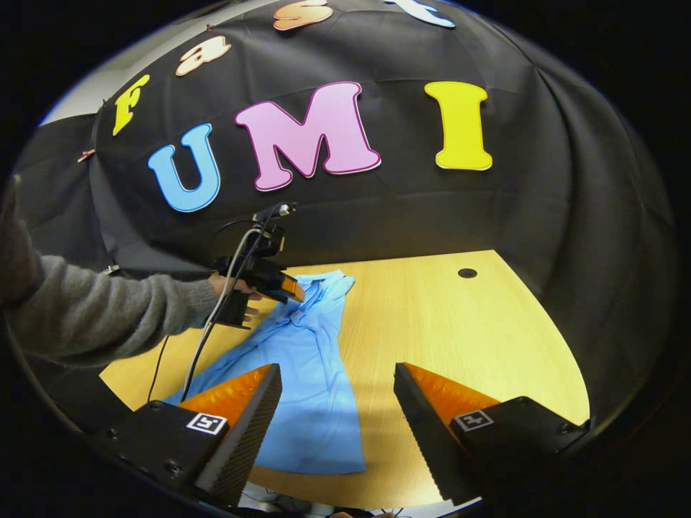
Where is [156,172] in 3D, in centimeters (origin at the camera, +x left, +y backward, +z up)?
(63.9, -53.4, 34.9)

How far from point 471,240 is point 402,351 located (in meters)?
0.50

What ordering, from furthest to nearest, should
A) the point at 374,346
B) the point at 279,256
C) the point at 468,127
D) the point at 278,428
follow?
the point at 279,256
the point at 468,127
the point at 374,346
the point at 278,428

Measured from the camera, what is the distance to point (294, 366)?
1.197 feet

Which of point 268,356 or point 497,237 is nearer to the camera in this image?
point 268,356

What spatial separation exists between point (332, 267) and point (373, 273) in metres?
0.16

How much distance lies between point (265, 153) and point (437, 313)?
24.39 inches

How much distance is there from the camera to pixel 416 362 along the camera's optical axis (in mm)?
331

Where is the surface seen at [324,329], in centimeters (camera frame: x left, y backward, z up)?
(4.1, -44.8, -16.2)

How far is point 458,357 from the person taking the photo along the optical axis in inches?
12.44

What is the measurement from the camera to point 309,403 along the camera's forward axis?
280 millimetres

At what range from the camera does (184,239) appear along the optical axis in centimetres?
72.2

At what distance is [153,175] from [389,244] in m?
0.87

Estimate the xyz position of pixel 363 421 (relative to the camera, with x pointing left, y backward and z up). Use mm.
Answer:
(-29, -239, -249)

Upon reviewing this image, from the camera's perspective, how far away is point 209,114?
17.86 inches

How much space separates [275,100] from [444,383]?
701mm

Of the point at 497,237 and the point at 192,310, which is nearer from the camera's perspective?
the point at 192,310

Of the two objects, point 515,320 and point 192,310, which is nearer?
point 192,310

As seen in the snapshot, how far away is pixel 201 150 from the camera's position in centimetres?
51.5

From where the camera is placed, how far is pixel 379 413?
0.817ft

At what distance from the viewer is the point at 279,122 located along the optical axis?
49.2 centimetres

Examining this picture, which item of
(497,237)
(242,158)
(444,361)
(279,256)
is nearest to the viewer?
(444,361)

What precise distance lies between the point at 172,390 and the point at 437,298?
24.93 inches
